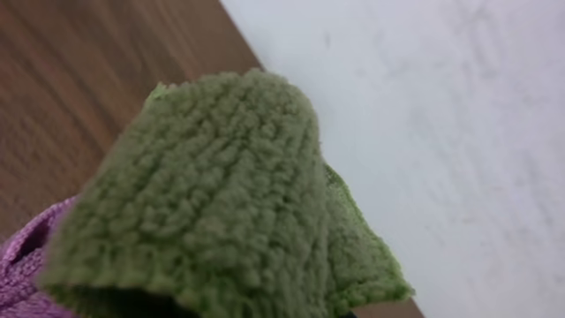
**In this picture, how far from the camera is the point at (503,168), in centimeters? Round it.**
The point at (503,168) sits about 23 cm away.

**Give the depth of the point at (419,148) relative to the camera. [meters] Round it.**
0.26 m or so.

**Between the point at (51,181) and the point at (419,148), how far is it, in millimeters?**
~267 mm

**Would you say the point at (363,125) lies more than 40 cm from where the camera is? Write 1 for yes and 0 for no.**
0

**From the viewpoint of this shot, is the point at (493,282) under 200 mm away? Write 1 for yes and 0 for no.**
0

